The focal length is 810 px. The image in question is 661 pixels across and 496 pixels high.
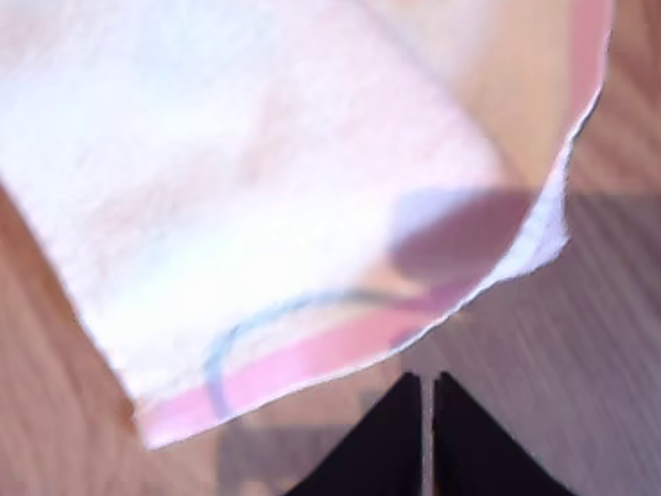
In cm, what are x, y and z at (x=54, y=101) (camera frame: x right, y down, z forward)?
(-7.4, -4.0, 22.7)

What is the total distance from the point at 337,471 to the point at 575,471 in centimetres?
18.4

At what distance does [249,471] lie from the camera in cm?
25.0

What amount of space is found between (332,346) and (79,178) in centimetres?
8.6

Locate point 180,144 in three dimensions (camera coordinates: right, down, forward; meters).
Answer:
(-0.042, -0.029, 0.231)

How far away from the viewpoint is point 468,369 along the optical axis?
0.822 ft

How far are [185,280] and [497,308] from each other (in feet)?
0.309

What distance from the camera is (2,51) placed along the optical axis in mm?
224

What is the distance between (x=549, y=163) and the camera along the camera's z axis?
0.244m

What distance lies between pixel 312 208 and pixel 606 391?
0.111 meters

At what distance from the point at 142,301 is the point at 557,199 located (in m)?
0.127

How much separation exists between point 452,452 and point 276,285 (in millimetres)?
144

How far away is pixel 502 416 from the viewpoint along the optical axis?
0.253 meters

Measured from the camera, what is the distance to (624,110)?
0.799ft

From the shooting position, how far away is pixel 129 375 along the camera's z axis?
0.243 m

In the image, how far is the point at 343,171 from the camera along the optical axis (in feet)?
0.776

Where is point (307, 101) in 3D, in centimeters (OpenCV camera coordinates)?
(-0.7, -4.2, 23.2)

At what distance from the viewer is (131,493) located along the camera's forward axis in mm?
248
